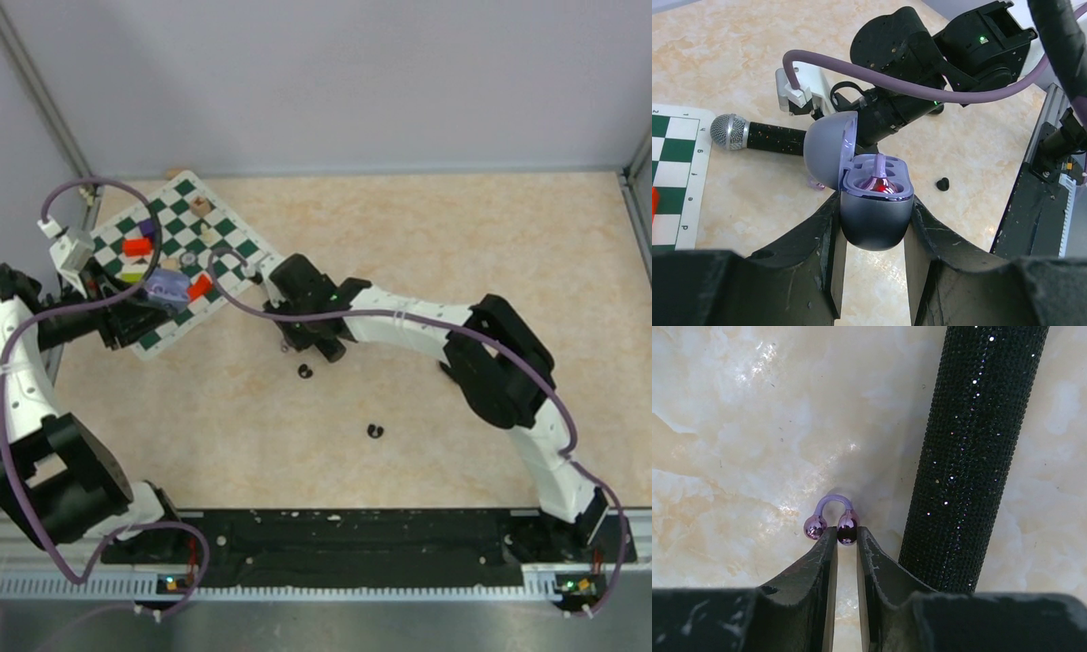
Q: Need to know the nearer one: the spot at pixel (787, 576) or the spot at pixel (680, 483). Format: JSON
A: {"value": "spot at pixel (787, 576)"}
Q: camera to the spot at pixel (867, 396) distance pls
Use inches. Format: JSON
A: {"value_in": 6.1}
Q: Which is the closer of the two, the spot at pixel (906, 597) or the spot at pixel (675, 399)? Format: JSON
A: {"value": "spot at pixel (906, 597)"}
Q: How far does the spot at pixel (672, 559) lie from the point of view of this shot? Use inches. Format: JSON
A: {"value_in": 6.8}
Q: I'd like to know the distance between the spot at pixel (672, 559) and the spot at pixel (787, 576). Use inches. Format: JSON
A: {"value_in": 5.3}
